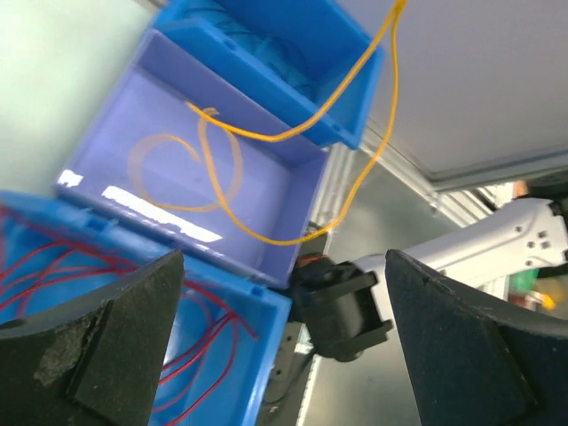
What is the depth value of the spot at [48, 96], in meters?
roughly 0.32 m
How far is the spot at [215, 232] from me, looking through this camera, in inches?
roughly 15 in
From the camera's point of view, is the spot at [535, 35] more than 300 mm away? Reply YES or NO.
YES
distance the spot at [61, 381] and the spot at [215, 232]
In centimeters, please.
roughly 33 cm
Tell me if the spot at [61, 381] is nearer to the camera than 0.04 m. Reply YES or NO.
NO
